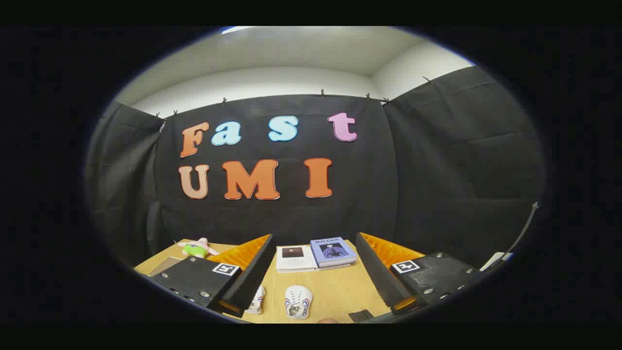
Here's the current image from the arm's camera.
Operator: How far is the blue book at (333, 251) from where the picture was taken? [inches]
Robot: About 26.7 in.
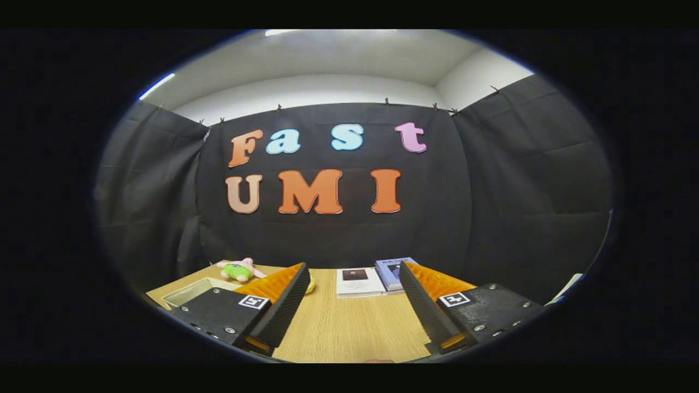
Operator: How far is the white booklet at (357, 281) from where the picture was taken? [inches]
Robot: About 27.2 in.
